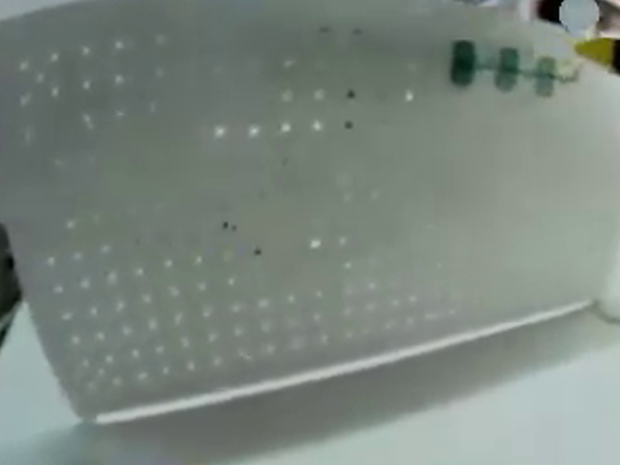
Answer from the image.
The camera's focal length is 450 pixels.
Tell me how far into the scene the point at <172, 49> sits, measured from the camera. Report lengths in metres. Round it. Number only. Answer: 0.30
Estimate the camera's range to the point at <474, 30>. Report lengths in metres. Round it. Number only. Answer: 0.35
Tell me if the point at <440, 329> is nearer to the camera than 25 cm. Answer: no
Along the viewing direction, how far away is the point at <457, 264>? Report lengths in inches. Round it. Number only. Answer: 18
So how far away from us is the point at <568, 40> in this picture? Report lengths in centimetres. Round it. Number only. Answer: 38
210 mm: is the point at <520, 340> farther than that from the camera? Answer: yes
